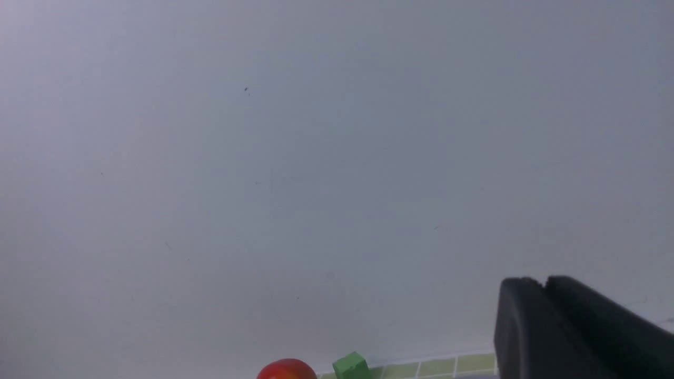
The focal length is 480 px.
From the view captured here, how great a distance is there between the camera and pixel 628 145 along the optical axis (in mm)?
473

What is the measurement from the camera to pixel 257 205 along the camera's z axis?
616 millimetres

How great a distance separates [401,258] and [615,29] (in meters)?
0.325

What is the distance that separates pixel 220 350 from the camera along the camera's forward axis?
719mm

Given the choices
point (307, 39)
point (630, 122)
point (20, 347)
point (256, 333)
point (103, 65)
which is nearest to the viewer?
point (630, 122)

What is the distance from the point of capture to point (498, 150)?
50.9cm

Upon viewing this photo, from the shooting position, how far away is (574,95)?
47.2 cm

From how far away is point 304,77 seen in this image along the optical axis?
54.1 centimetres

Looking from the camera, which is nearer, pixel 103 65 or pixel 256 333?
pixel 103 65

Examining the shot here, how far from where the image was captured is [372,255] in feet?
1.949

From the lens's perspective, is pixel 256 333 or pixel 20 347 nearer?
pixel 256 333

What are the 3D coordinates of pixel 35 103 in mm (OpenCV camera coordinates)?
(-429, -131, 660)

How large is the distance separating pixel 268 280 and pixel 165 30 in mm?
340

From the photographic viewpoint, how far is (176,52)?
0.575 metres

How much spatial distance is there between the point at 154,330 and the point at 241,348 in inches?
5.84

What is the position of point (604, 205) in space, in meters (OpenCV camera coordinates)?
(0.267, 0.007, 0.498)

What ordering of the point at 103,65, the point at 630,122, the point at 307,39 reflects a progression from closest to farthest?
the point at 630,122 → the point at 307,39 → the point at 103,65

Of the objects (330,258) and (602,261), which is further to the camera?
(330,258)

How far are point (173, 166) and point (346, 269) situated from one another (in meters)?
0.265

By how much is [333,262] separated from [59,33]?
456mm

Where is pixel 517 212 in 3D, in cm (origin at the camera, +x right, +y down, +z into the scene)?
(18.7, 1.6, 52.5)

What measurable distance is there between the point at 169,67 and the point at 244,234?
0.228 m

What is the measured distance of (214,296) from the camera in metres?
0.688
